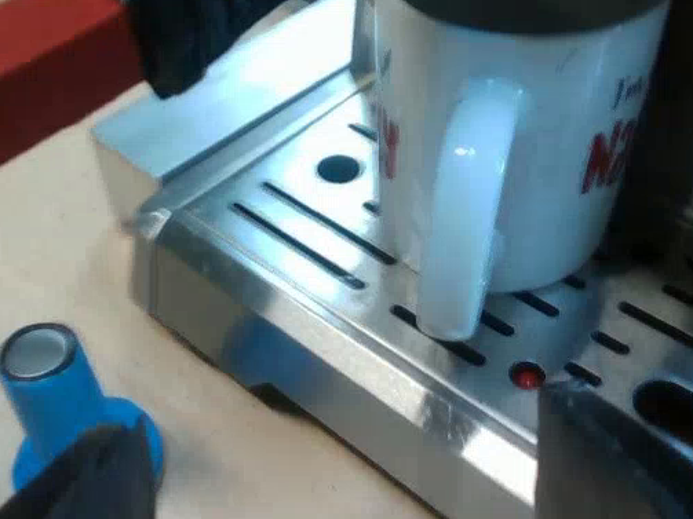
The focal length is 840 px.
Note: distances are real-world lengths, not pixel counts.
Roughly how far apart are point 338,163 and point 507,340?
10.8 centimetres

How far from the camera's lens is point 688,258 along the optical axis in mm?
281

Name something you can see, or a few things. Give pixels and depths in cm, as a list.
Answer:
- blue tamper (62, 391): 24.9 cm
- wooden table (0, 260): 37.7 cm
- mug (538, 109): 22.3 cm

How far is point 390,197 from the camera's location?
10.71 inches

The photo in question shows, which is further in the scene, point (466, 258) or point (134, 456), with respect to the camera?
point (466, 258)

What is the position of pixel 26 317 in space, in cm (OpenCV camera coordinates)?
(-13.4, 2.4, 35.2)

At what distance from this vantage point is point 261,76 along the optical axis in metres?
0.383

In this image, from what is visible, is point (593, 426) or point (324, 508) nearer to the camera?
point (593, 426)

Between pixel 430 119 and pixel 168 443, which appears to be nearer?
pixel 430 119

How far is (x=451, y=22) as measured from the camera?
21.6 centimetres

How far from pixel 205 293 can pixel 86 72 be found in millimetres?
165

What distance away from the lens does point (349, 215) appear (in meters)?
0.305

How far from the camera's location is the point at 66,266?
0.373 metres

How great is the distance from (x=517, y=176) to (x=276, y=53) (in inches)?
7.54

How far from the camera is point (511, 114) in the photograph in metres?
0.209

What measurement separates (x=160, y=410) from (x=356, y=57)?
6.85 inches

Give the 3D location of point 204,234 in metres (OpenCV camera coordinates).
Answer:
(-0.051, -0.009, 0.302)

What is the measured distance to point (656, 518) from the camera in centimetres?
8.1
